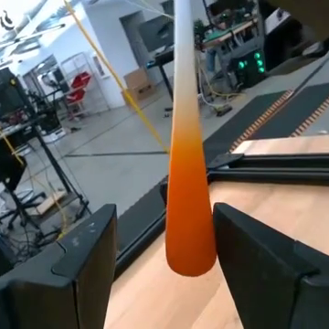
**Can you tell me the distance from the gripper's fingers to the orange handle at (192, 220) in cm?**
1.4

